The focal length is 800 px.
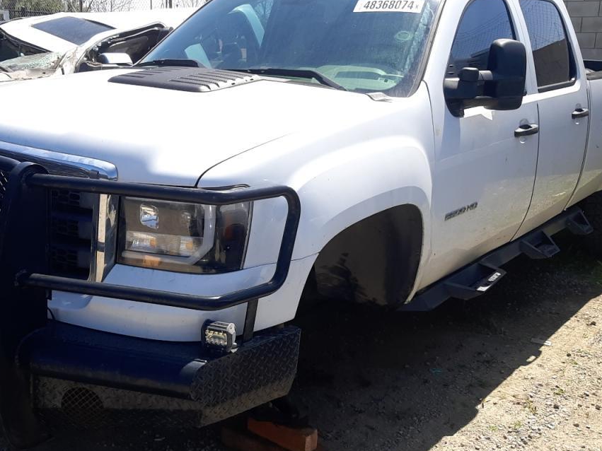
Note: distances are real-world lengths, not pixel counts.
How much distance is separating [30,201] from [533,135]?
9.17 feet

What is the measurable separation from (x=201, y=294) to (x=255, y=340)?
10.7 inches

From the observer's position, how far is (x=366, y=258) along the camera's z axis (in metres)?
3.49

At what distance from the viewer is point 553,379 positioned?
436 cm

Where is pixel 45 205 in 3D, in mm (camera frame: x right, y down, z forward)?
(-815, -64, 2496)

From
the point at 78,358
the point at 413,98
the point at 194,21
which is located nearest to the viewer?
the point at 78,358

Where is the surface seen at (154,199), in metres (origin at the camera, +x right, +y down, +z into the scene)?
(-0.43, -0.08, 2.34)

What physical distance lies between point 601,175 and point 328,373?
2645mm

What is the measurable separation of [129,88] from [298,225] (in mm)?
1127

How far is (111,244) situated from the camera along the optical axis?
2.50m

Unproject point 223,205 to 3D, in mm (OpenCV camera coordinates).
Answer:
(-234, -60, 2378)

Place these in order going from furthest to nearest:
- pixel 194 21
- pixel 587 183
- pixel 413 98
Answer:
pixel 587 183 > pixel 194 21 > pixel 413 98

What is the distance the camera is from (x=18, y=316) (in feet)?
8.14

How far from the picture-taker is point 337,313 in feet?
15.9

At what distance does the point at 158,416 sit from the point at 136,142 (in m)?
0.88

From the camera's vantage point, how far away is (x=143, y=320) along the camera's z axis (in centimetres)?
252

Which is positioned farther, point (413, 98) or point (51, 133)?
point (413, 98)

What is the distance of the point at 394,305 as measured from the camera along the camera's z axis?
3568mm

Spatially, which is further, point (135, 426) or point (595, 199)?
point (595, 199)

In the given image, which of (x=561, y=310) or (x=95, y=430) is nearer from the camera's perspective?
(x=95, y=430)

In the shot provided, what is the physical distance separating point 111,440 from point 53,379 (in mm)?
1056

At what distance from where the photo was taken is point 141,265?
98.9 inches

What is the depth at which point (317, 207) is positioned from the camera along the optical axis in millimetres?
2700
